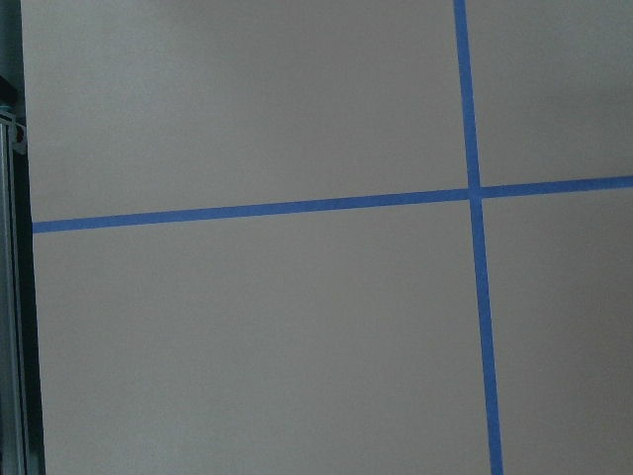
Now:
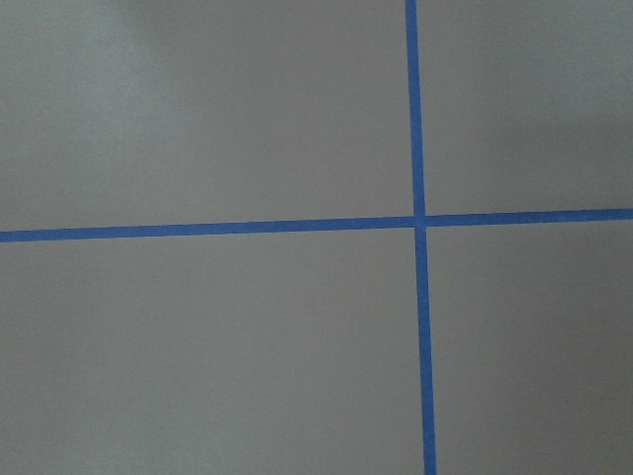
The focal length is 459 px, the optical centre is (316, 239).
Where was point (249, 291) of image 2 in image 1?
[304, 271]
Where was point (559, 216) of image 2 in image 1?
[618, 182]
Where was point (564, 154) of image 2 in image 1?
[621, 118]
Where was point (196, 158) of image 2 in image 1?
[242, 139]
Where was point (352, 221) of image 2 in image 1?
[405, 196]
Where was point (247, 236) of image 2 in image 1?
[299, 215]
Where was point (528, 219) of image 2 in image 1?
[586, 186]
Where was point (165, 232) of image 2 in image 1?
[215, 215]
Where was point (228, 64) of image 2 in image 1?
[270, 40]
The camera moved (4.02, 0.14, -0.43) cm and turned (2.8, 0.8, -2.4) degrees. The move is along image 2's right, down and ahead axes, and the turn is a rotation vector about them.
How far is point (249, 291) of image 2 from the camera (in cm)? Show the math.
In image 1: (304, 271)
Lens distortion: small
With the camera's turn undone = (304, 271) rotated by (-2.8, -0.8, 2.4) degrees = (296, 293)
Disparity in x = 296 - 249 = 47 px
Pixels from centre = 296 - 316 = -20 px
Depth = (focal length × move right - pixels from centre × move ahead) / disparity = (459 × 4.02 - (-20) × (-0.43)) / 47 = (1845.18 - 8.6) / 47 = 1836.58 / 47 = 39.1 cm
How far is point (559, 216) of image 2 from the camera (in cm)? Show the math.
In image 1: (618, 182)
Lens distortion: small
With the camera's turn undone = (618, 182) rotated by (-2.8, -0.8, 2.4) degrees = (609, 217)
Disparity in x = 609 - 559 = 50 px
Pixels from centre = 609 - 316 = 293 px
Depth = (focal length × move right - pixels from centre × move ahead) / disparity = (459 × 4.02 - 293 × (-0.43)) / 50 = (1845.18 - (-125.99)) / 50 = 1971.17 / 50 = 39.4 cm
